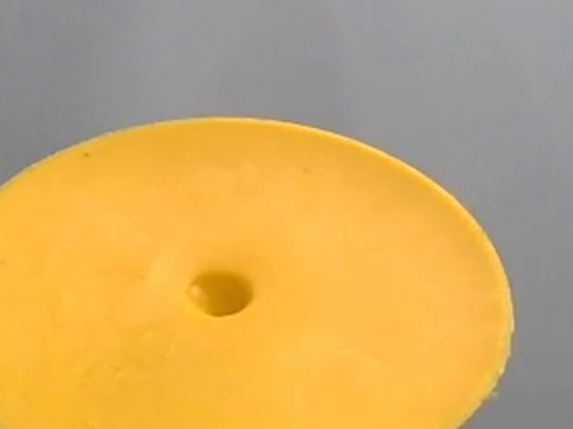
The spot at pixel x=391, y=379 appears at a camera distance of 9 centimeters.
Between the spot at pixel x=232, y=82 and the spot at pixel x=86, y=218, the one that comes first in depth is the spot at pixel x=86, y=218.
The range from the camera to the spot at pixel x=149, y=90 is 67 centimeters.
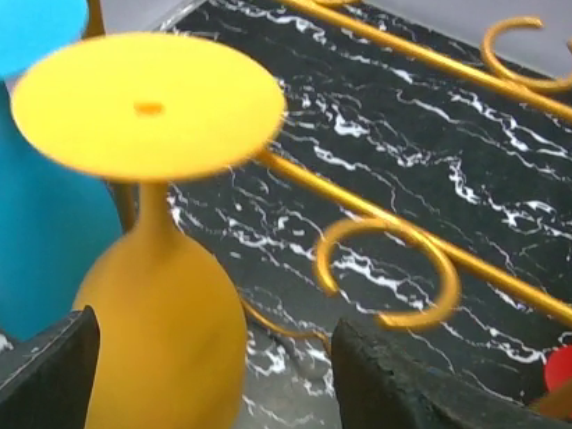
The spot at pixel x=441, y=156 appears at a camera distance of 64 centimeters.
Between the spot at pixel x=27, y=222 and the spot at pixel x=224, y=255, the one that comes first in depth is the spot at pixel x=27, y=222.
The range from the camera to the spot at pixel x=469, y=372 is 48 centimeters.
